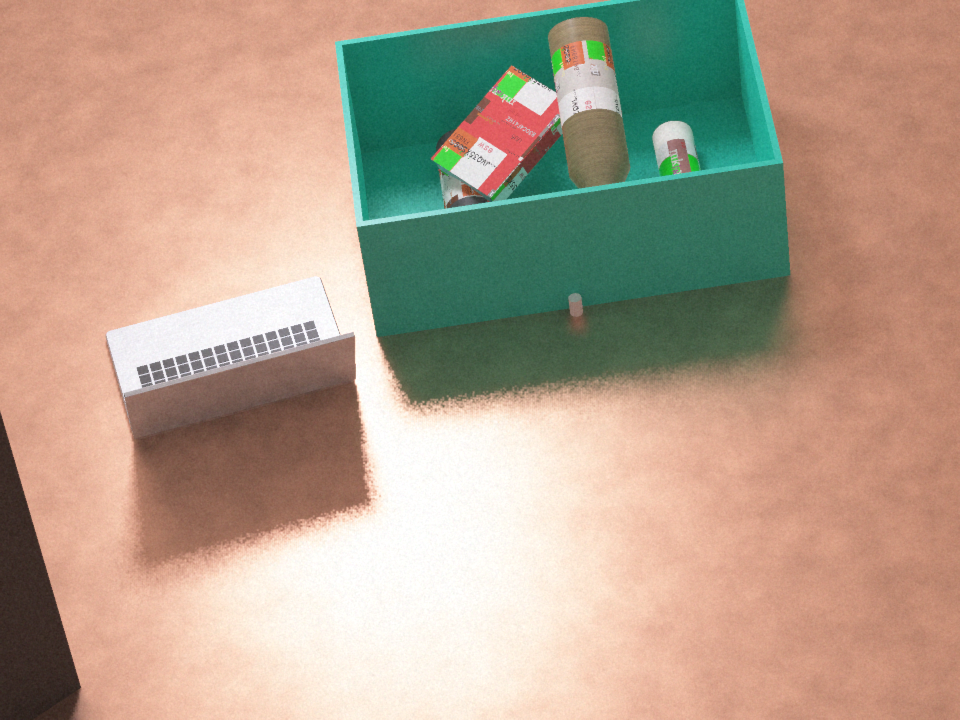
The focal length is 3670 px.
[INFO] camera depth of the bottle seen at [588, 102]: 5.22 m.
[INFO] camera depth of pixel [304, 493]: 5.06 m.
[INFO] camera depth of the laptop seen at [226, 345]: 5.26 m.
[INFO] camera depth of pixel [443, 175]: 5.39 m.
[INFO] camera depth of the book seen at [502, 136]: 5.34 m.
